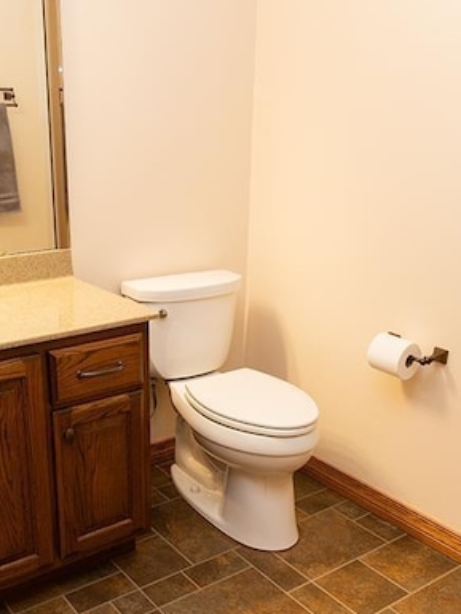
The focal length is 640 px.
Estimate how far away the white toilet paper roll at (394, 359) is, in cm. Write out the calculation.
Edges: (369, 343), (420, 365)
Physical size ≈ 17.4 cm
Apparent size = √((420 - 369)² + (365 - 343)²) = 56 px
Depth = focal length · physical size / apparent size = 640 · 17.4 / 56 = 198.9 cm
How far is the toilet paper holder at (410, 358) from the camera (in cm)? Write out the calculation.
Edges: (387, 333), (449, 353)
Physical size ≈ 20.2 cm
Apparent size = √((449 - 387)² + (353 - 333)²) = 65 px
Depth = focal length · physical size / apparent size = 640 · 20.2 / 65 = 198.9 cm
